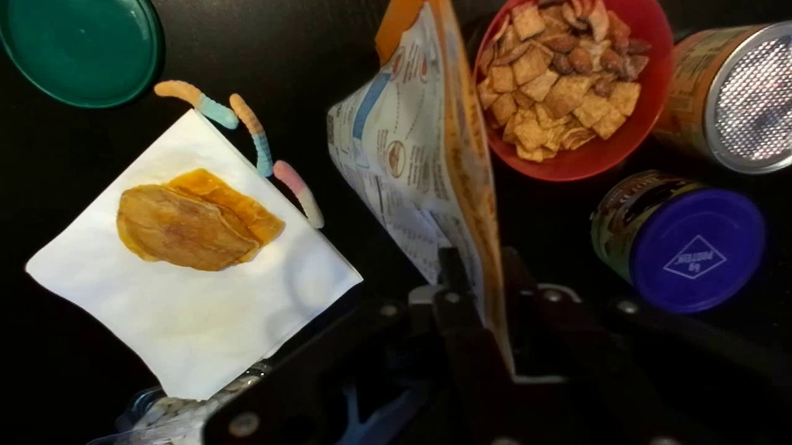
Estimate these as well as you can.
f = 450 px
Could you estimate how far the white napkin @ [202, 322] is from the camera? 35 centimeters
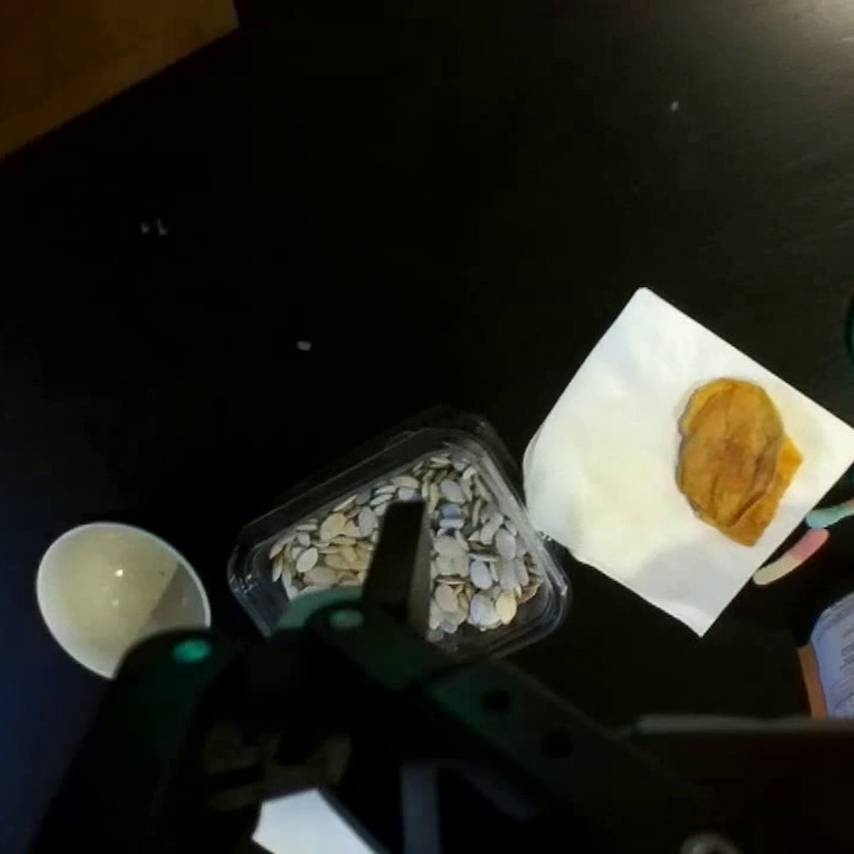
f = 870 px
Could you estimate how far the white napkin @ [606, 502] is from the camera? 55 centimeters
